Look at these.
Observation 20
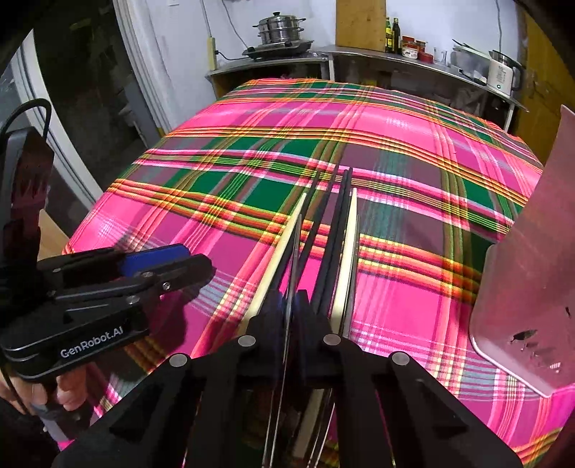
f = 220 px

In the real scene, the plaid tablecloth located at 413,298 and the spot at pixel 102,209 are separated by 15 inches, point to point.
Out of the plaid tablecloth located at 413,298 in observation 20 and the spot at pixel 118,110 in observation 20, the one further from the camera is the spot at pixel 118,110 in observation 20.
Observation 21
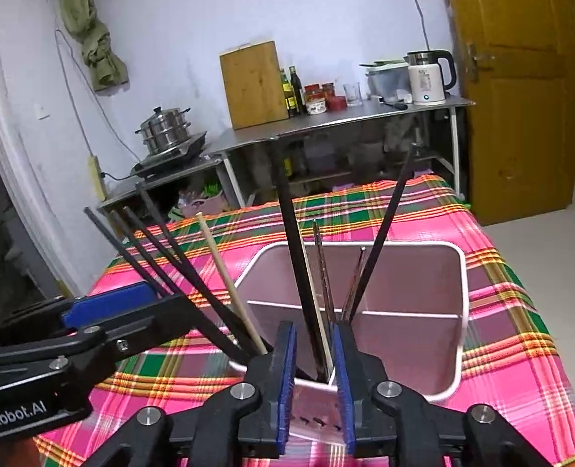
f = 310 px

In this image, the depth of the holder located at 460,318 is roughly 6 inches.
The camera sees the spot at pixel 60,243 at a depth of 45 inches.
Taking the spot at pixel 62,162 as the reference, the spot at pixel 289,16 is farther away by 7 inches.
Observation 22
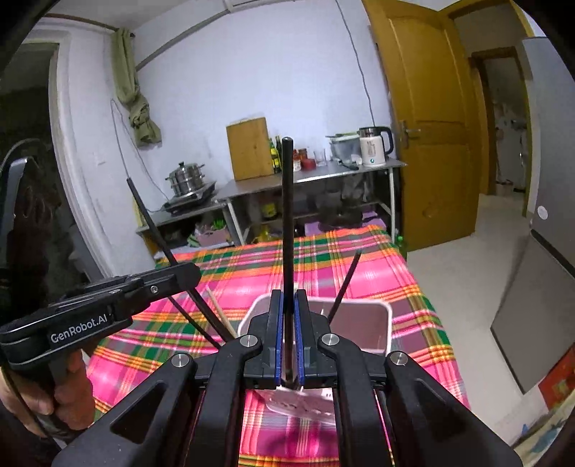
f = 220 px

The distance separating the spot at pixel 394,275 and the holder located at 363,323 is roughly 9 inches.
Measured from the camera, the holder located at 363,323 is 8 inches away.
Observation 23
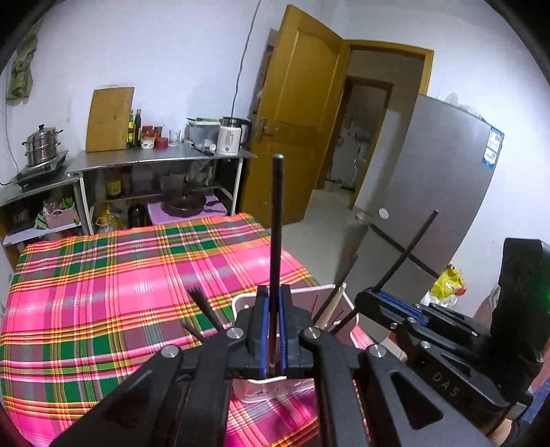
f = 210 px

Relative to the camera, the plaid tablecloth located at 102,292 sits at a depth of 12 inches.
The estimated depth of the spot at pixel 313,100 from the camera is 57 inches.
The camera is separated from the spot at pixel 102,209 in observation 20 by 9 inches.
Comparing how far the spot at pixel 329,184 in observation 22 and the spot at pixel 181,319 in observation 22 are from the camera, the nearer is the spot at pixel 181,319 in observation 22.
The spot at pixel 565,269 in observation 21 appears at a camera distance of 39 inches.
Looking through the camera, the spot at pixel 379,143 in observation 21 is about 59 inches away.
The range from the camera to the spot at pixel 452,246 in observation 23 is 28 inches.
